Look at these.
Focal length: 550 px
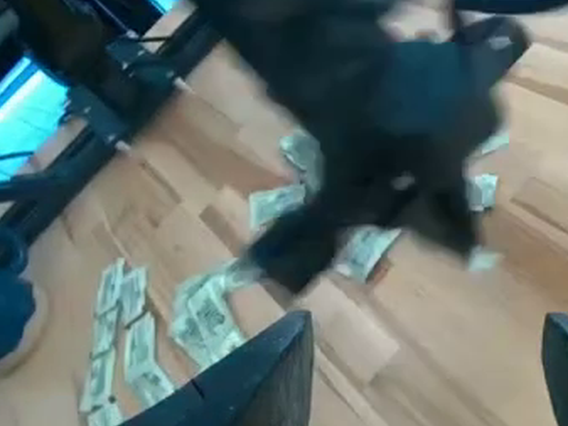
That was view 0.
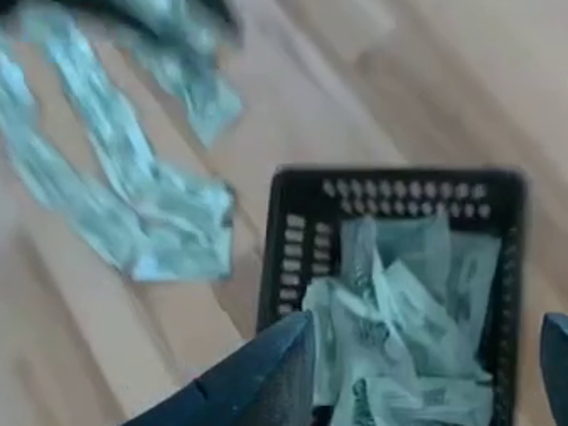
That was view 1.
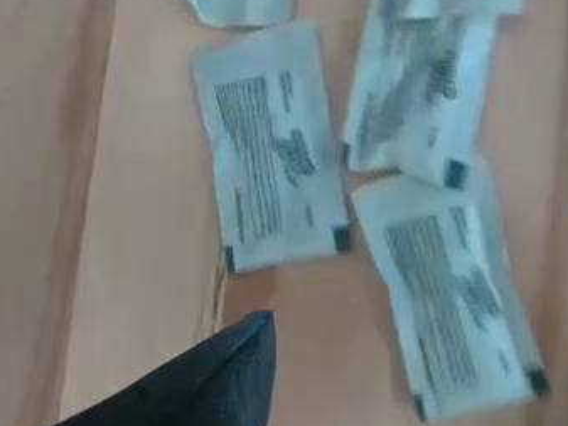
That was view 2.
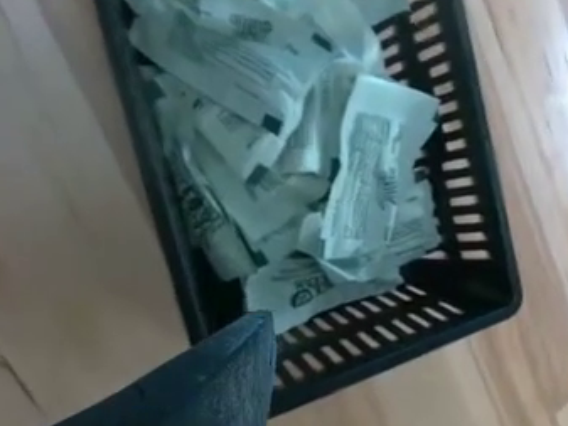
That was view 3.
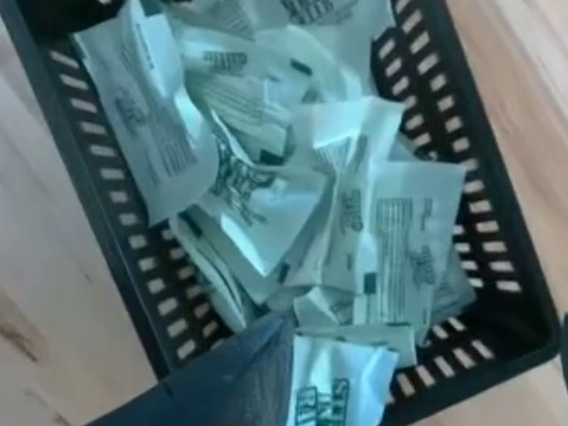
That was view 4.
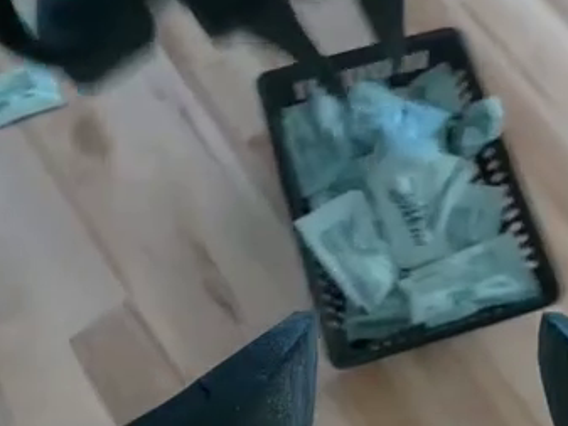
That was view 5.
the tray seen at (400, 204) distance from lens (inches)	10.7
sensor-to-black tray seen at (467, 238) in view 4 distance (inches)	6.9
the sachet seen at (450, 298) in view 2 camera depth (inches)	5.2
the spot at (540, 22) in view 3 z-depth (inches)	10.2
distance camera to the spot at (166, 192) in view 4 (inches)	6.7
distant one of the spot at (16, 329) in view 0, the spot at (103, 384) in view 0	spot at (16, 329) in view 0
